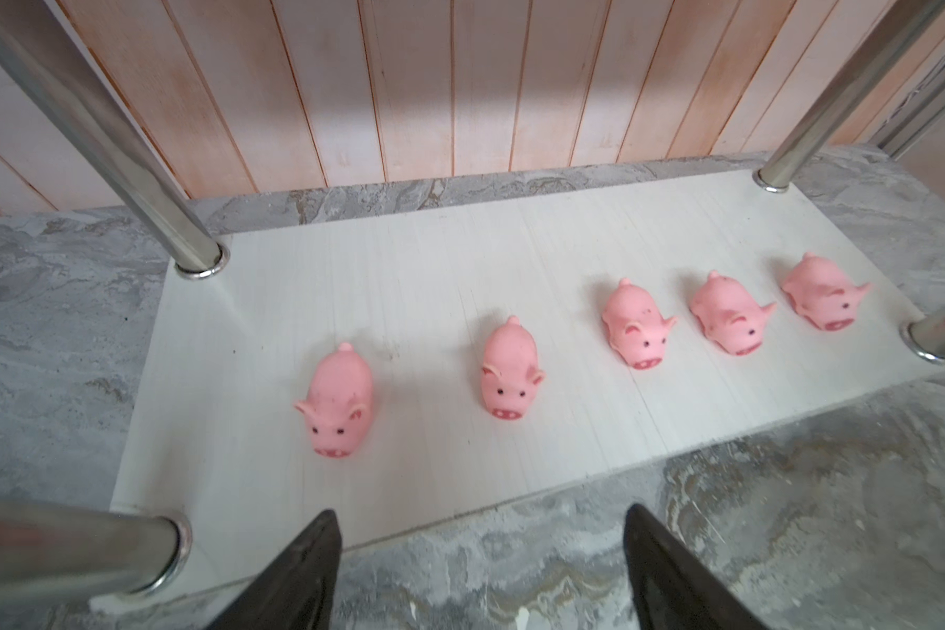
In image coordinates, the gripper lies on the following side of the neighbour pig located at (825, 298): left.
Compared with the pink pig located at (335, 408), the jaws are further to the right in the image.
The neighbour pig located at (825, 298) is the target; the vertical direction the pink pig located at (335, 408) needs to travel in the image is up.
